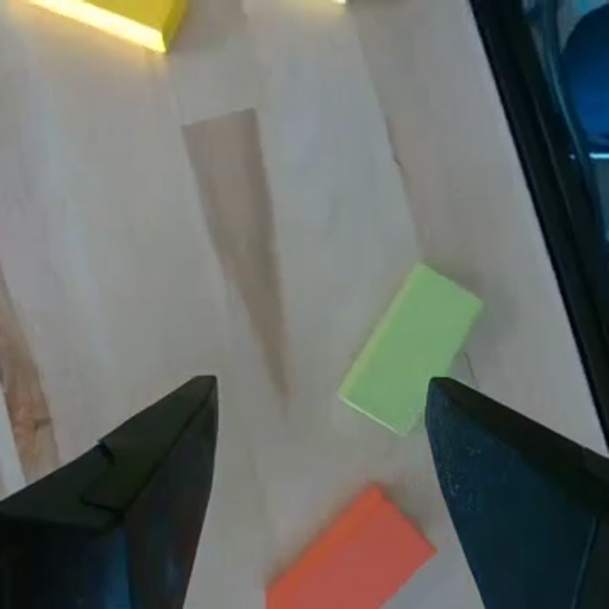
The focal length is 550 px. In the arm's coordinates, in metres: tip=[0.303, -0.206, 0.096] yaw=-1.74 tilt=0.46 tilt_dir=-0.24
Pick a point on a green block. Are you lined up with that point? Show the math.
Green block: at (411, 347)
Spot straight below the gripper: (297, 388)
Offset right in the image: about 0.043 m
Offset up in the image: about 0.016 m
Image right, in the arm's axes = (cos(yaw), sin(yaw)) = (cos(-1.74), sin(-1.74)) = (-0.168, -0.986)
Image up, in the arm's axes = (-sin(yaw), cos(yaw)) = (0.986, -0.168)
Move = offset right * image right + offset up * image up = 0.043 * (-0.168, -0.986) + 0.016 * (0.986, -0.168) = (0.009, -0.045) m
Target = tip + move = (0.303, -0.206) + (0.009, -0.045) = (0.312, -0.251) m
Length of the move = sqrt(0.009^2 + (-0.045)^2) = 0.046 m
Lined up (within 0.02 m)? 0.046 >= 0.02, so no
